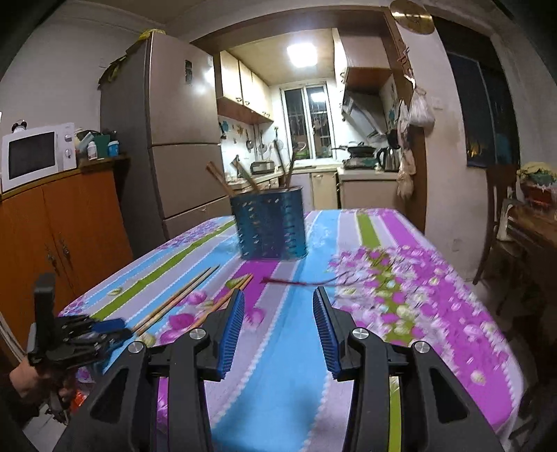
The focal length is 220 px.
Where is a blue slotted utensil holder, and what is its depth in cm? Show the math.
Location: (269, 217)
Opposite edges: (265, 190), (272, 259)
Size in pixels = √((272 - 265)² + (259 - 190)²) = 69 px
Real size ≈ 13.7 cm
Depth = focal length · real size / size in pixels = 220 · 13.7 / 69 = 43.7 cm
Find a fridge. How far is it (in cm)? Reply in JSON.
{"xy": [159, 102], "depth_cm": 74.8}
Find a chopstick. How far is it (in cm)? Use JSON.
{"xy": [211, 167], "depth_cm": 40.1}
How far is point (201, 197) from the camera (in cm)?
110.3
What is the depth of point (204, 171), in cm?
111.6
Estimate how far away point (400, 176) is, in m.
1.233
